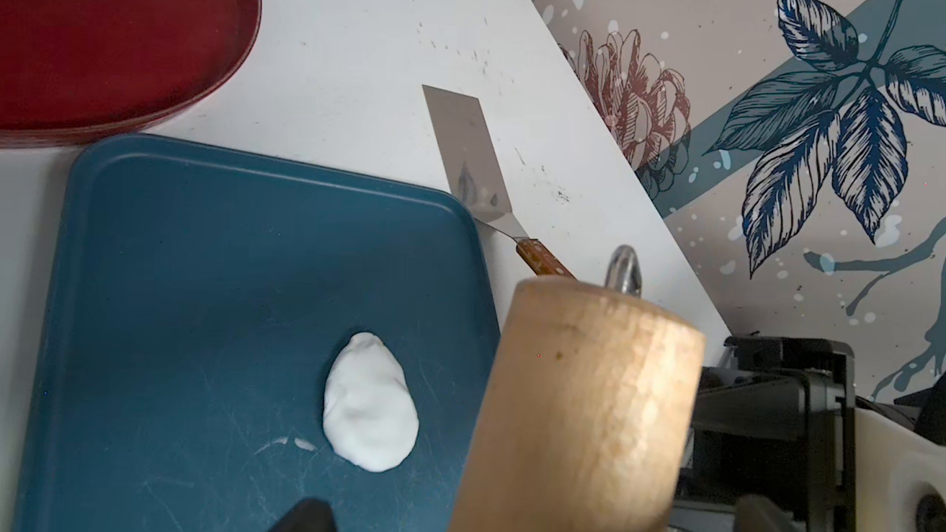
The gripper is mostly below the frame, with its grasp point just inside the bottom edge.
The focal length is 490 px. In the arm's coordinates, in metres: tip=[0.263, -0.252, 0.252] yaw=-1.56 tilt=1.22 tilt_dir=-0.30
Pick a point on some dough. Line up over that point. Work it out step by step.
Dough: pixel (369, 404)
Spot straight below the gripper: (538, 516)
Offset right in the image ≈ 0.041 m (measured in the arm's xy plane; from this camera angle, the point appears left of the landing spot)
Offset up in the image ≈ 0.090 m
Image right, in the arm's axes = (cos(yaw), sin(yaw)) = (cos(-1.56), sin(-1.56)) = (0.011, -1.000)
Image up, in the arm's axes = (-sin(yaw), cos(yaw)) = (1.000, 0.011)
Move = offset right × image right + offset up × image up = 0.041 × (0.011, -1.000) + 0.090 × (1.000, 0.011) = (0.090, -0.040) m
Goal = tip + move = (0.263, -0.252) + (0.090, -0.040) = (0.353, -0.292) m
Distance to move = √(0.090² + (-0.040)²) = 0.098 m
Lined up before moving (within 0.02 m)? 0.098 ≥ 0.02, so no
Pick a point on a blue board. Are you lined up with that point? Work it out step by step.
Blue board: pixel (192, 305)
Spot straight below the gripper: (538, 516)
Offset right in the image ≈ -0.068 m
Offset up in the image ≈ 0.124 m
Image right, in the arm's axes = (cos(yaw), sin(yaw)) = (cos(-1.56), sin(-1.56)) = (0.011, -1.000)
Image up, in the arm's axes = (-sin(yaw), cos(yaw)) = (1.000, 0.011)
Move = offset right × image right + offset up × image up = -0.068 × (0.011, -1.000) + 0.124 × (1.000, 0.011) = (0.123, 0.069) m
Goal = tip + move = (0.263, -0.252) + (0.123, 0.069) = (0.386, -0.183) m
Distance to move = √(0.123² + 0.069²) = 0.141 m
Lined up (within 0.02 m)? 0.141 ≥ 0.02, so no
